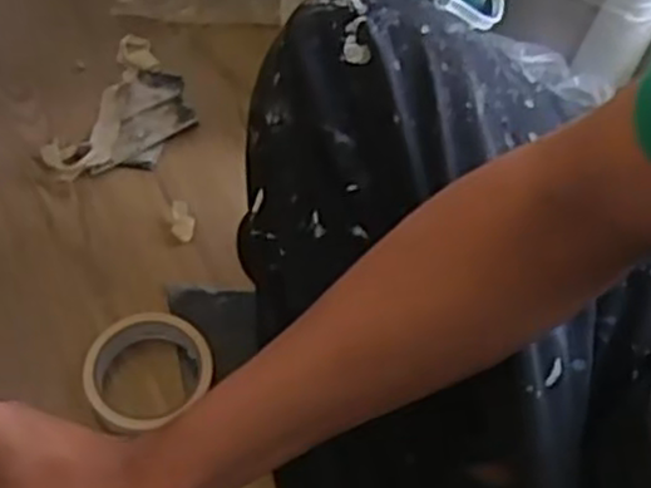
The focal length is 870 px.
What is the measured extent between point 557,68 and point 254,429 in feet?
1.563

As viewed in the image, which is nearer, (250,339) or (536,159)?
(536,159)

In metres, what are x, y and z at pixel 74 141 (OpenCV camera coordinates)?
(-0.229, -0.094, 0.774)

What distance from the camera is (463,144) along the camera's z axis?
522 mm

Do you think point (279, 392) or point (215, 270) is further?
point (215, 270)

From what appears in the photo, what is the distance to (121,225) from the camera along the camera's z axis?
29.15 inches

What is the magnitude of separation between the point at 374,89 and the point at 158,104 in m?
0.340

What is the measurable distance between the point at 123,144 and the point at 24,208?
4.17 inches

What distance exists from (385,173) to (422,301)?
133 millimetres

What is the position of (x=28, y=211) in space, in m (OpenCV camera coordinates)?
(-0.264, -0.029, 0.748)

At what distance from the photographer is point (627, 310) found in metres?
0.523

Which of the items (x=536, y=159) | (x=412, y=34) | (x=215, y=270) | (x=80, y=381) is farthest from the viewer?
(x=215, y=270)

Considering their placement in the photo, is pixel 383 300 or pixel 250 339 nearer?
pixel 383 300

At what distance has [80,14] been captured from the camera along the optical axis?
0.863 meters

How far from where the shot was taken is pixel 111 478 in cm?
39.9

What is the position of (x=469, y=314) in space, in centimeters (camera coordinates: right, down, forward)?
(6.6, 3.2, 40.9)

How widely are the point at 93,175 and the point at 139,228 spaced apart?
2.76 inches

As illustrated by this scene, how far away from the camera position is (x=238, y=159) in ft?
2.586

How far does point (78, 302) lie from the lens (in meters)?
0.687

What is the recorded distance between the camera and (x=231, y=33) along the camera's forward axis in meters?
0.871

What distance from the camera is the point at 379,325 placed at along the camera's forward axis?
41.0 centimetres

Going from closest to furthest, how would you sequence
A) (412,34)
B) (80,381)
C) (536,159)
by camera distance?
(536,159) < (412,34) < (80,381)

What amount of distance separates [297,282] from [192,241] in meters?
0.203
